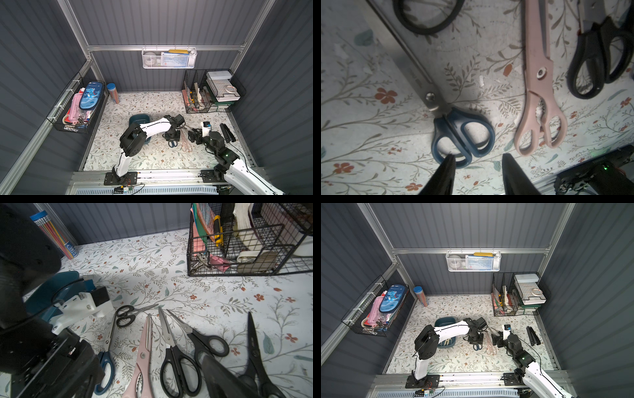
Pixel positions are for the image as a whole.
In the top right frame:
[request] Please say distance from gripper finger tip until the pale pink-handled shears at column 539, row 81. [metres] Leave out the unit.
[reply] 0.087
